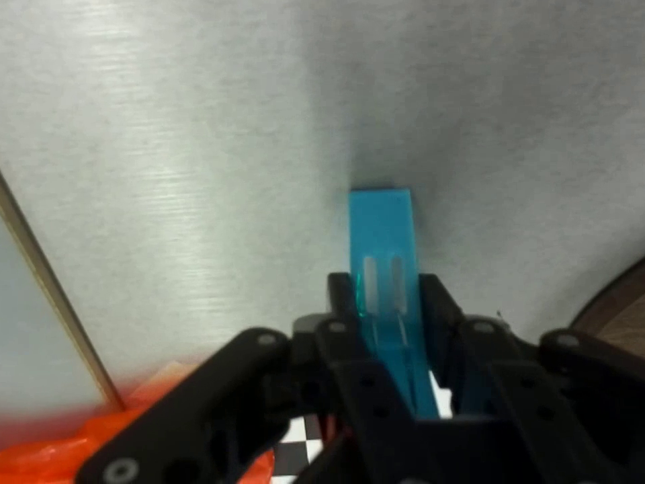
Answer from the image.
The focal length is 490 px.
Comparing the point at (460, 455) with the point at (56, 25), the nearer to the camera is the point at (460, 455).
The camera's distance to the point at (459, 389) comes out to 5.1 inches.
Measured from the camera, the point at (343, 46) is 5.8 inches away.
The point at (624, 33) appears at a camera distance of 5.9 inches.
